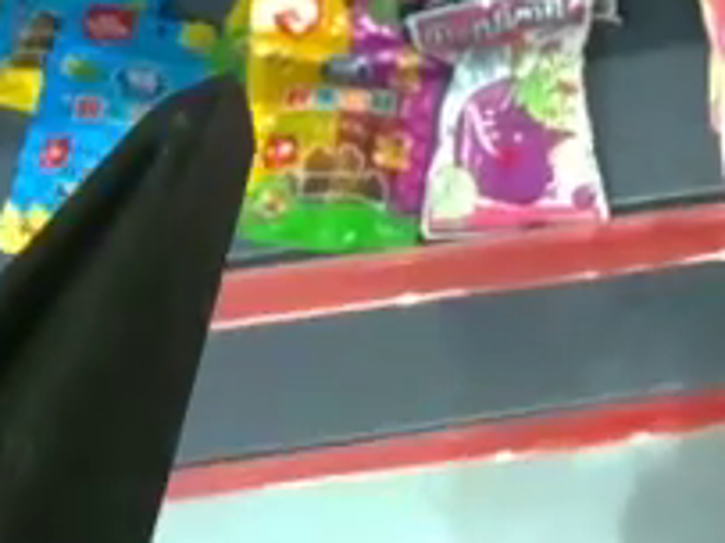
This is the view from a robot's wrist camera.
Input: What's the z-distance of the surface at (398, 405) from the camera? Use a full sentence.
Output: From the lens, the surface at (398, 405) is about 43 in away.
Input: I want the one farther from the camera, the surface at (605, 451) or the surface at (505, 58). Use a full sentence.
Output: Of the surface at (605, 451) and the surface at (505, 58), the more distant from the viewpoint is the surface at (605, 451).
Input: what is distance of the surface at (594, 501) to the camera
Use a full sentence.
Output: From the lens, the surface at (594, 501) is about 43 in away.
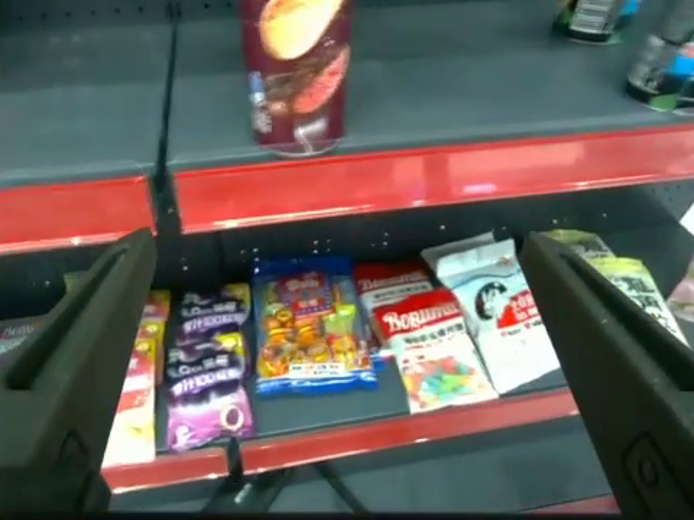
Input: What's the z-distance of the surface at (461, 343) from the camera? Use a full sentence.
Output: From the lens, the surface at (461, 343) is about 27 in away.
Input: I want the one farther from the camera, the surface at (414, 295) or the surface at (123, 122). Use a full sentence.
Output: Of the surface at (414, 295) and the surface at (123, 122), the more distant from the viewpoint is the surface at (414, 295).
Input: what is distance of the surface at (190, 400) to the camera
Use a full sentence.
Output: From the lens, the surface at (190, 400) is about 24 in away.
